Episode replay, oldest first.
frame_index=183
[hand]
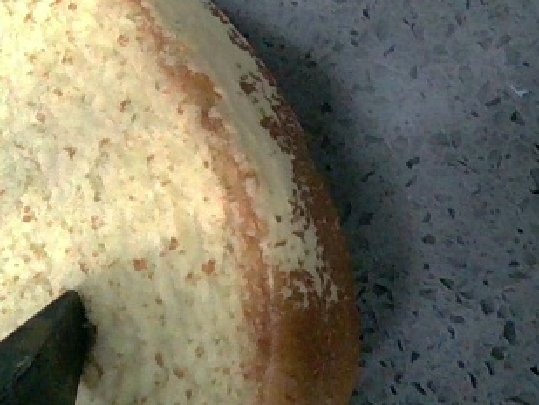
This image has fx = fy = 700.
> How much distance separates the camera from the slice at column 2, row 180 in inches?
4.4 in
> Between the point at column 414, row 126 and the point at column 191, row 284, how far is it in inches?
2.0 in
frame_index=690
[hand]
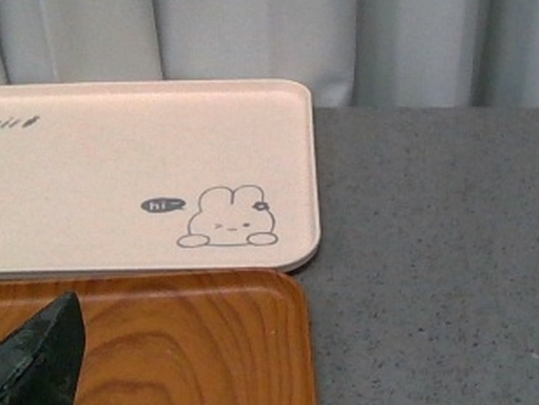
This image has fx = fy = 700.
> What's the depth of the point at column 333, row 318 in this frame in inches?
16.5 in
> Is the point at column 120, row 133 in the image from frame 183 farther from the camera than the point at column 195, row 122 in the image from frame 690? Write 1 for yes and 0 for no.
0
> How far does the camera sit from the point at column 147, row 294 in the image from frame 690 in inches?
17.2 in
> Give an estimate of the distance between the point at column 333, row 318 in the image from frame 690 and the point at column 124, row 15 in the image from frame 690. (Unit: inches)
13.6 in
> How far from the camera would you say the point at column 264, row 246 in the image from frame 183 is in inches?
3.3 in
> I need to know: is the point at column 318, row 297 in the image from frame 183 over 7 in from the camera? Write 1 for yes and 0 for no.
0
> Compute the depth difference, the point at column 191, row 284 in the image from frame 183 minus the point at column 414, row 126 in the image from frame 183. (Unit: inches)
-1.1 in
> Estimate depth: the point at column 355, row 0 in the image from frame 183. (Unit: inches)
4.9 in
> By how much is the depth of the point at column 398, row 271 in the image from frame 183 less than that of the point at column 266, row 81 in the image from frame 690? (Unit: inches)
20.6 in
